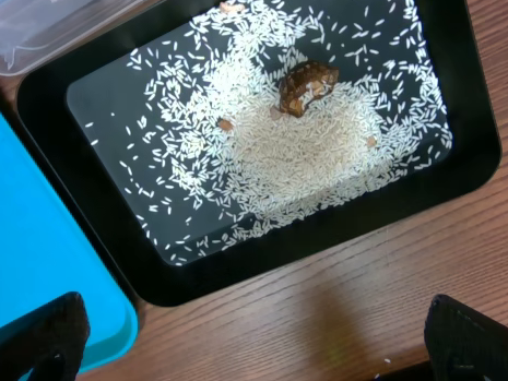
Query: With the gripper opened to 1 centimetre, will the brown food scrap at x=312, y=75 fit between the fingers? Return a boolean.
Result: False
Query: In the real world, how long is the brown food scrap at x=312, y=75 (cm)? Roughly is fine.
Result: 4 centimetres
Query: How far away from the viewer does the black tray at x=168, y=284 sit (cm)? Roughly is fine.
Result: 29 centimetres
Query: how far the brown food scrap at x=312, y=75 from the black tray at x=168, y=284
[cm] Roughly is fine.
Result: 19 centimetres
